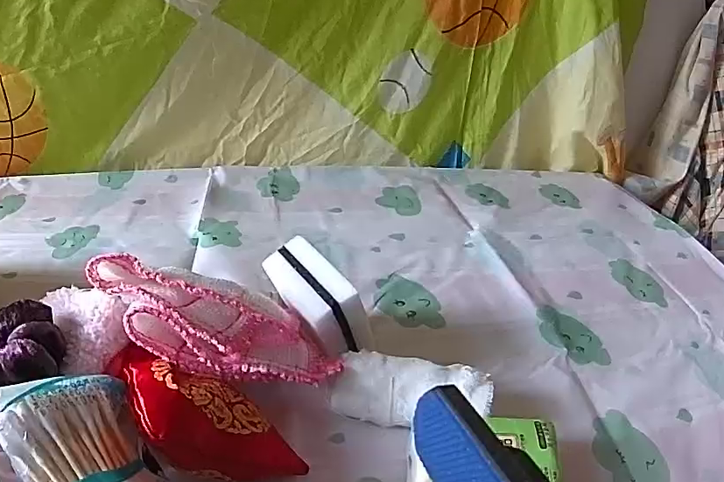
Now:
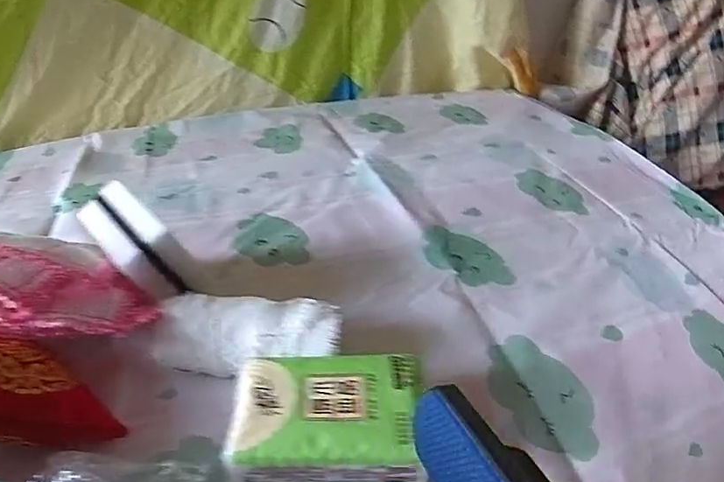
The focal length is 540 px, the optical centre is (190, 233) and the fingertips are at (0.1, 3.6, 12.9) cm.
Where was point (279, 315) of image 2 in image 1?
[445, 378]
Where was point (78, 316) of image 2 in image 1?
[277, 363]
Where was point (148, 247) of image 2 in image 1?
[338, 306]
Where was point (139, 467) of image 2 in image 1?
out of view
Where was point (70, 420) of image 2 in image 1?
[270, 459]
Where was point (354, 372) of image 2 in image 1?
[509, 432]
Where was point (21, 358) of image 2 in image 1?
[226, 398]
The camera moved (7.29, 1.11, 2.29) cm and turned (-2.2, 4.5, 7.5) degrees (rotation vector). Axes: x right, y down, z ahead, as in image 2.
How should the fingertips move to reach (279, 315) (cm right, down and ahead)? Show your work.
Same point in image 1: (445, 378)
Lens distortion: too large to triangulate
Depth ≈ 21.5 cm
Right of the camera = (x - centre x) · depth / focal length = (279 - 190) · 21.5 / 540 = 3.5 cm
Down from the camera = (y - centre y) · depth / focal length = (315 - 233) · 21.5 / 540 = 3.3 cm
Offset = (right, down, depth) - fingertips = (3.5, 3.3, 21.5) - (0.1, 3.6, 12.9) = (3.4, -0.3, 8.6) cm
Between the fingers? no
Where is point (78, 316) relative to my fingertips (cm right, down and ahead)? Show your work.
Same point in image 1: (277, 363)
Lens distortion: small
Corrected for the turn = (277, 363) rotated by (2.2, -4.5, -7.5) degrees = (248, 331)
Shift in x = 248 - 78 = 170 px
Pixels from centre = 248 - 190 = 58 px
Depth = (focal length · move right - pixels from centre · move ahead) / shift = (540 · 7.29 - 58 · 2.29) / 170 = (3936.6 - 132.82) / 170 = 3803.78 / 170 = 22.4 cm
Right of the camera ≈ -4.8 cm
Down from the camera ≈ 3.5 cm
Offset = (right, down, depth) - fingertips = (-4.8, 3.5, 22.4) - (0.1, 3.6, 12.9) = (-4.9, -0.1, 9.5) cm
Between the fingers? no
